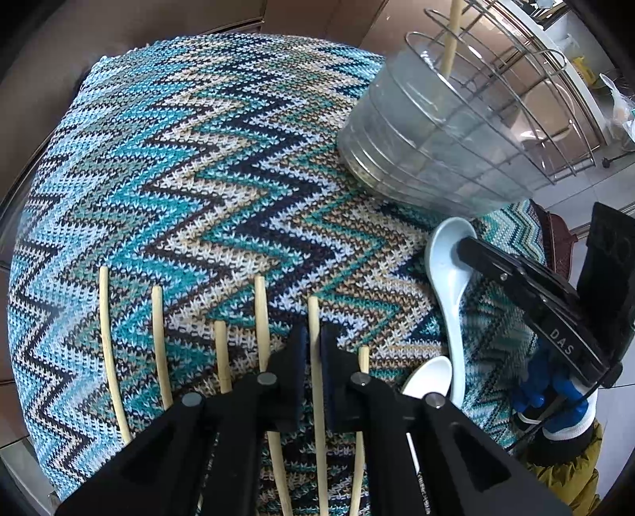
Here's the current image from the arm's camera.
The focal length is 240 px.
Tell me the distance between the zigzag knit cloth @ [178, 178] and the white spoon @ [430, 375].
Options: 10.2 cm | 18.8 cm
18.8 cm
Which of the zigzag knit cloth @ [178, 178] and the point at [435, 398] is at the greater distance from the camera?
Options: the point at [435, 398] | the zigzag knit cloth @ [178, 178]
the zigzag knit cloth @ [178, 178]
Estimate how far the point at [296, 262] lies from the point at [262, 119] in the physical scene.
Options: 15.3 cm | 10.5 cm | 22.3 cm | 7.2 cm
10.5 cm
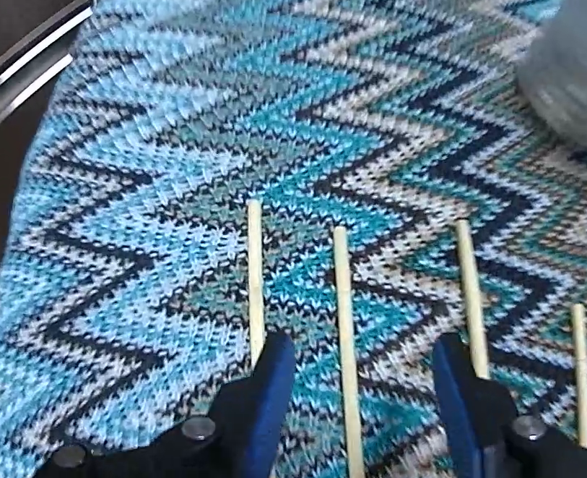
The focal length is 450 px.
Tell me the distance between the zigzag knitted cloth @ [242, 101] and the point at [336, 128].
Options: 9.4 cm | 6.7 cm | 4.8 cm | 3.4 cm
4.8 cm
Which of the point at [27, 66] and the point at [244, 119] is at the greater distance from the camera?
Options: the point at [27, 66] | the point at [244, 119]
the point at [27, 66]
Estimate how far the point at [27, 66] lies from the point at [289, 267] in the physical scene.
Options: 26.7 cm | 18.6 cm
26.7 cm
